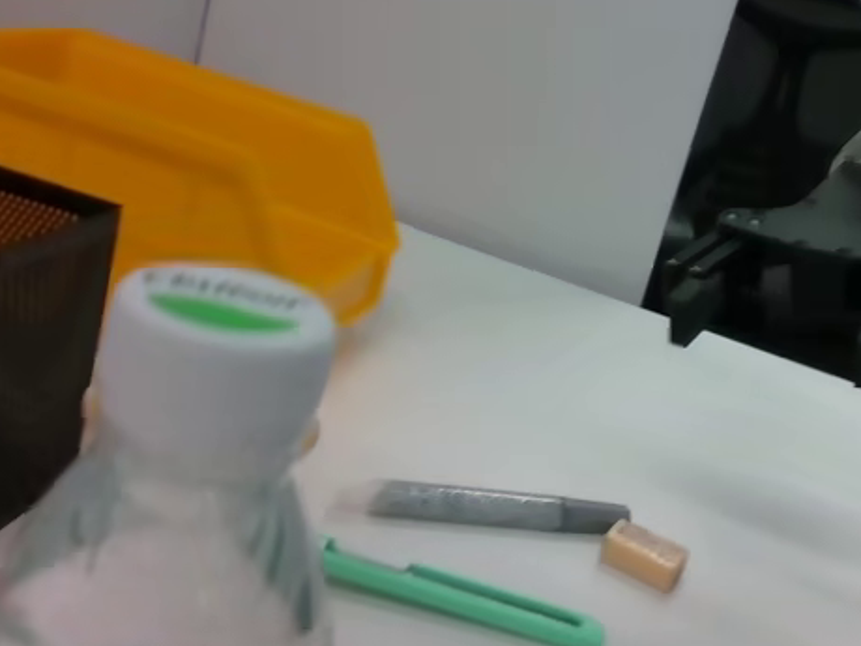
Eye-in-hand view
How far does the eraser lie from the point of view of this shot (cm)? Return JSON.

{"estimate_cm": 46.6}

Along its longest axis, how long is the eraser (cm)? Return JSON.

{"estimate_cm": 3.3}

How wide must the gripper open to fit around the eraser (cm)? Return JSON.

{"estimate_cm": 1.9}

